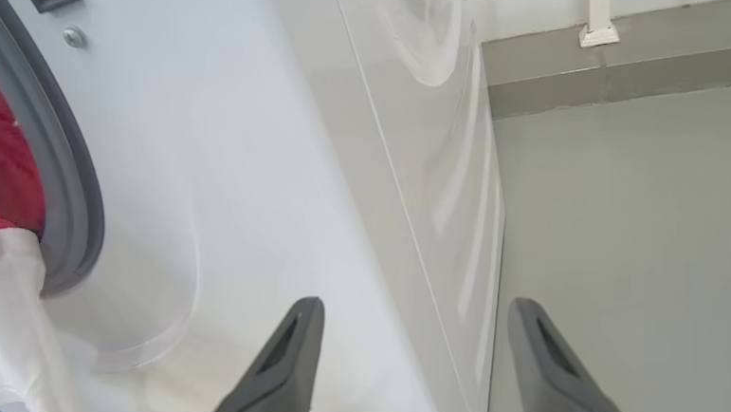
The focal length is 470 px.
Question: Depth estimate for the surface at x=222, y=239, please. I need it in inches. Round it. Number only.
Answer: 9

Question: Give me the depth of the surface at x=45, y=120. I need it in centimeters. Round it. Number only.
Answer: 24

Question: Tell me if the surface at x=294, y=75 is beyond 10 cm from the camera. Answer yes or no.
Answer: Yes.

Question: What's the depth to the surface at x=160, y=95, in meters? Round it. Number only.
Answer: 0.20

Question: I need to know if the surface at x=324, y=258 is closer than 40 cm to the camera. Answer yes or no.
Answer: Yes.

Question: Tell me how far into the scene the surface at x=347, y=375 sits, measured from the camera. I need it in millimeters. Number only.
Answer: 290

